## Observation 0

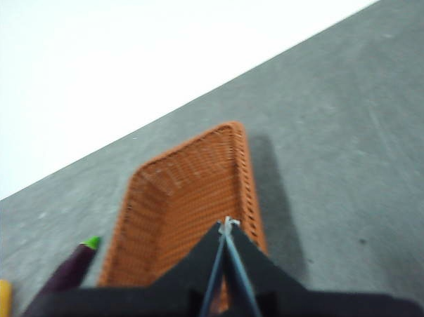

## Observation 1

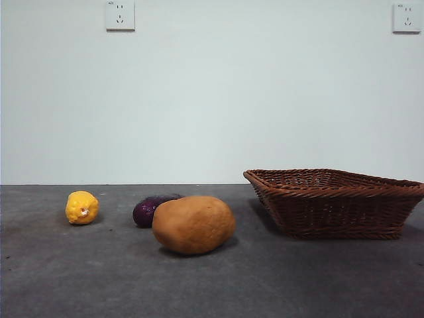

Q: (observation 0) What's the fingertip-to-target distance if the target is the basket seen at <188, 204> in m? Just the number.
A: 0.322
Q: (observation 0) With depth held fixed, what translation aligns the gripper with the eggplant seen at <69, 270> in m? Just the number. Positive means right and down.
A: -0.217, 0.217
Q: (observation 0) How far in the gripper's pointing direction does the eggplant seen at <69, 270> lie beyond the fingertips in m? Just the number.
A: 0.241
